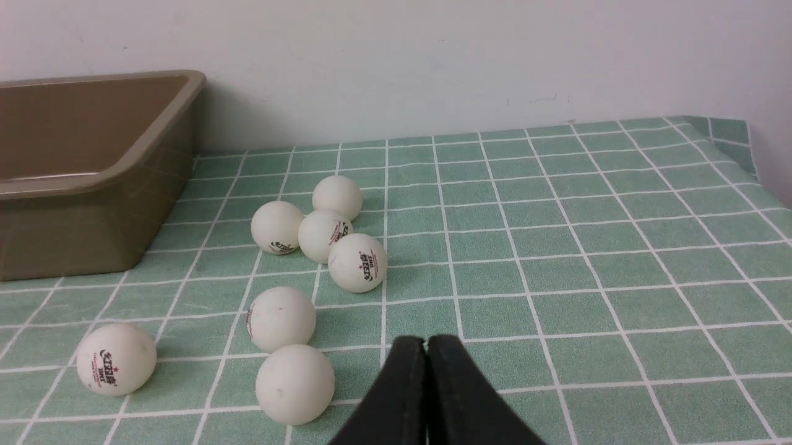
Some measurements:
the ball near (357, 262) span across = 4 centimetres
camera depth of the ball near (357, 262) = 36 centimetres
